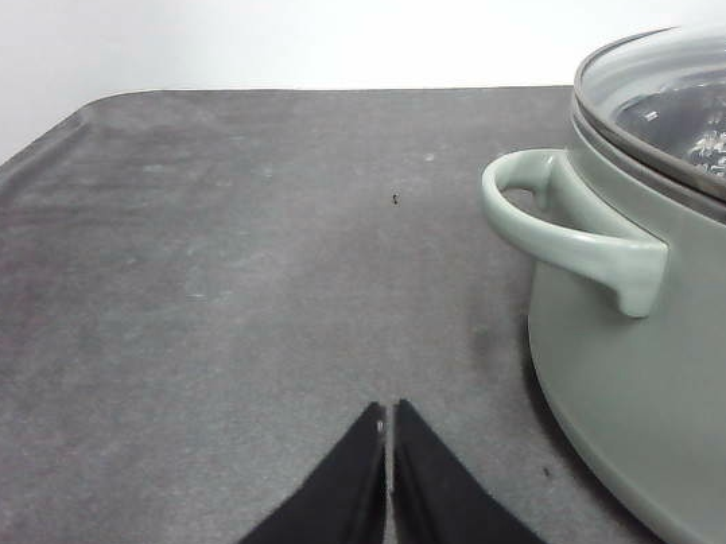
Measured in 3D, the distance from the point at x=208, y=362 to the point at x=519, y=392 is 159 mm.
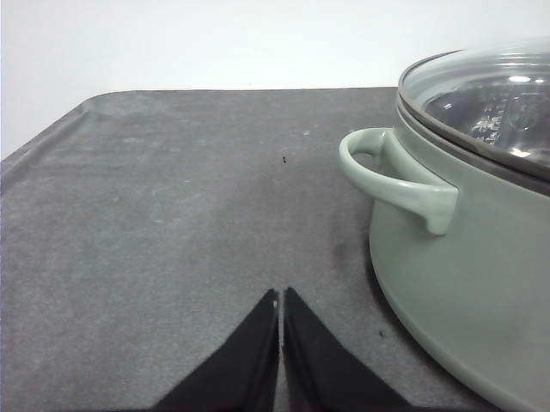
Measured in 3D, the distance from the point at x=267, y=263 to the point at x=49, y=387 is 162 mm.
